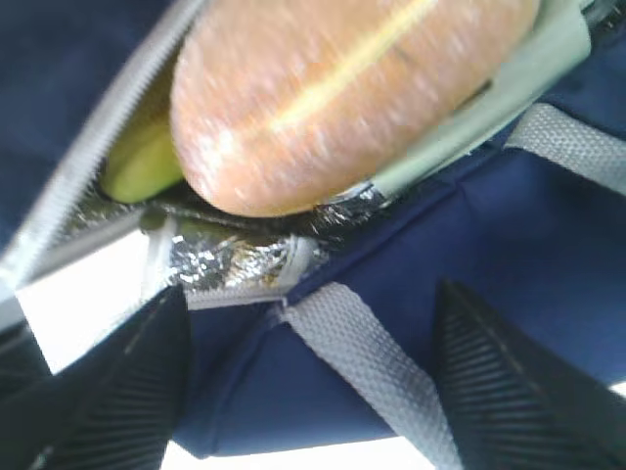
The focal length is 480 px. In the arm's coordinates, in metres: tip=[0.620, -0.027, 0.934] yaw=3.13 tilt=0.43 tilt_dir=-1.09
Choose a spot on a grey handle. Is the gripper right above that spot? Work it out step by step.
Grey handle: pixel (361, 363)
Where the gripper would land: (310, 317)
Offset right in the image ≈ 0.014 m
Offset up in the image ≈ -0.008 m
Image right, in the arm's axes = (cos(yaw), sin(yaw)) = (cos(3.13), sin(3.13)) = (-1.000, 0.012)
Image up, in the arm's axes = (-sin(yaw), cos(yaw)) = (-0.012, -1.000)
Move = offset right × image right + offset up × image up = 0.014 × (-1.000, 0.012) + (-0.008) × (-0.012, -1.000) = (-0.014, 0.008) m
New position = tip + move = (0.620, -0.027) + (-0.014, 0.008) = (0.606, -0.019) m
Distance to move = √((-0.014)² + 0.008²) = 0.016 m
Lined up (within 0.02 m)? 0.016 < 0.02, so yes
